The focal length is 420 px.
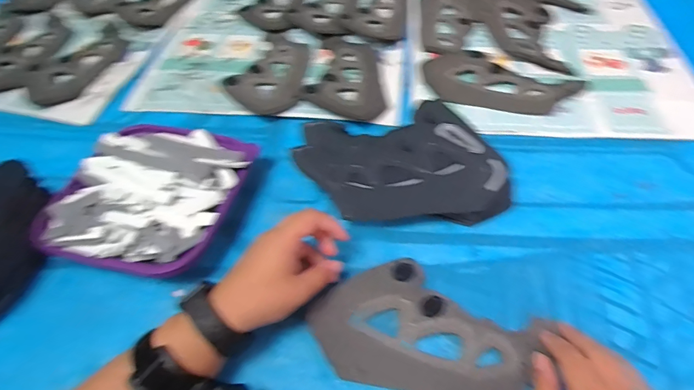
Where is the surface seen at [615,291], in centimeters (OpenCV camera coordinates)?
(25.5, 9.1, 39.8)

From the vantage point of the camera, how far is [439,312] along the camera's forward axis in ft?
1.250

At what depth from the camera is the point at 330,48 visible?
2.206 feet

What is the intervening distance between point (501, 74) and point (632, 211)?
0.257 m

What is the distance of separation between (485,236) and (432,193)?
0.071m

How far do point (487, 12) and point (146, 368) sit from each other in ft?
2.308

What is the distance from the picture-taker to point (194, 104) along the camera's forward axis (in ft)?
1.950

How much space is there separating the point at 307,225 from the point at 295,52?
0.405 meters

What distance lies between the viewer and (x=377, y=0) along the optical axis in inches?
29.89

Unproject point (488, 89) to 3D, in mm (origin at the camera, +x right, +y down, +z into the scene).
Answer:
(196, -147, 582)

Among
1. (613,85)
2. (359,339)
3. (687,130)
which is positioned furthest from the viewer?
(613,85)

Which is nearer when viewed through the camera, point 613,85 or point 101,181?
point 101,181

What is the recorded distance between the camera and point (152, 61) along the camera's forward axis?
66.6 cm

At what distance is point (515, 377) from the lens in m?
0.349

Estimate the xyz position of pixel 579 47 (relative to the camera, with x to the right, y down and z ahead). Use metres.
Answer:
(0.358, -0.227, 0.645)

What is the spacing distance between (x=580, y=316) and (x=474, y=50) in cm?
42.1

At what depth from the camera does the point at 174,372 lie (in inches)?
11.98

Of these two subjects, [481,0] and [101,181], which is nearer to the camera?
[101,181]

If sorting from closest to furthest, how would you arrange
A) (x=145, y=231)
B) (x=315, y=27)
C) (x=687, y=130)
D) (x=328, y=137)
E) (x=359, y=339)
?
(x=359, y=339), (x=145, y=231), (x=328, y=137), (x=687, y=130), (x=315, y=27)

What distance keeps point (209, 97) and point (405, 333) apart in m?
0.433

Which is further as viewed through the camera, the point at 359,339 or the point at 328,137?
the point at 328,137

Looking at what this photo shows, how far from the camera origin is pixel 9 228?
1.304 ft

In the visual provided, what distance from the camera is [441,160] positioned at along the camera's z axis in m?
0.445
